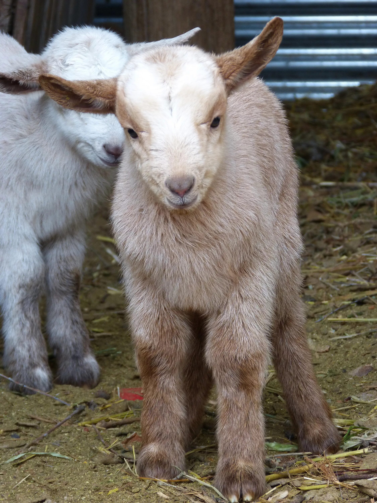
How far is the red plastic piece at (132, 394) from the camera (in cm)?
463.7
